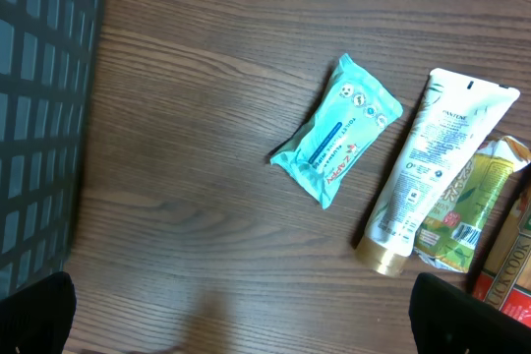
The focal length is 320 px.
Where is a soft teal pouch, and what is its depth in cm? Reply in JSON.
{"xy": [359, 108], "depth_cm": 30.5}
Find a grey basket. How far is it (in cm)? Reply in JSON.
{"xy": [10, 53], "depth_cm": 17.4}
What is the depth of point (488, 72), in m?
0.33
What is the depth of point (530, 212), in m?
0.33
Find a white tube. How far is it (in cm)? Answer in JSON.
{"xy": [466, 102], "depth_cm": 30.9}
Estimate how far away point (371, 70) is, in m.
0.33
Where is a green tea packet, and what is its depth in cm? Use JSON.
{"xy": [448, 231], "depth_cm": 30.4}
